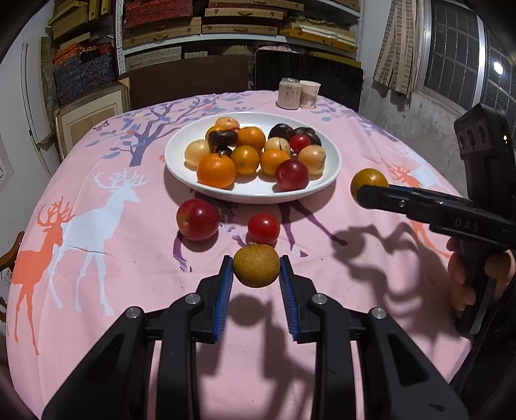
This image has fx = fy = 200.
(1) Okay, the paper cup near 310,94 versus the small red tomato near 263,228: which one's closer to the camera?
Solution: Looks like the small red tomato.
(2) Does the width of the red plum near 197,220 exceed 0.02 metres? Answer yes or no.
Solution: yes
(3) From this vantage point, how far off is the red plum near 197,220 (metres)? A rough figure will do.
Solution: About 0.17 metres from the camera.
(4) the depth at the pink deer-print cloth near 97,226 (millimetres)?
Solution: I'd estimate 185 millimetres.
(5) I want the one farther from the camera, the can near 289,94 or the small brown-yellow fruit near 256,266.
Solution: It's the can.
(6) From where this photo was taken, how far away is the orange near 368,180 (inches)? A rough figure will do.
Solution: About 6 inches.
